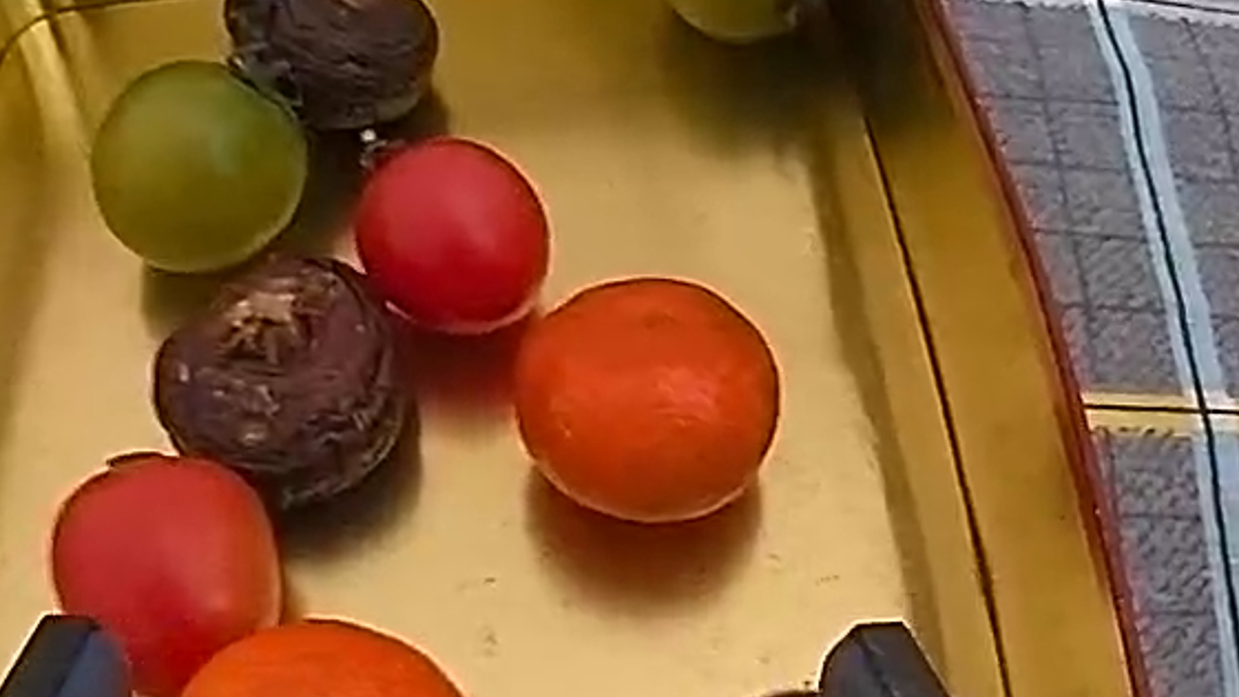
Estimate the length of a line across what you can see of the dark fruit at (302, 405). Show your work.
Actual size ≈ 3.4 cm
Edges: (214, 298), (364, 479)
Size in the image = √((364 − 214)² + (479 − 298)²) = 235 px
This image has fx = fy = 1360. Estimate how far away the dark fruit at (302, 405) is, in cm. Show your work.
Distance = focal length × actual size / size in the image = 1360 × 3.4 / 235 = 19.7 cm
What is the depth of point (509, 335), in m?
0.220
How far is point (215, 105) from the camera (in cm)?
21.9
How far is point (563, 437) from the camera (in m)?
0.182
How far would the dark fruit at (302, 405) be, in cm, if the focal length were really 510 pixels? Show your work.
Distance = focal length × actual size / size in the image = 510 × 3.4 / 235 = 7.4 cm
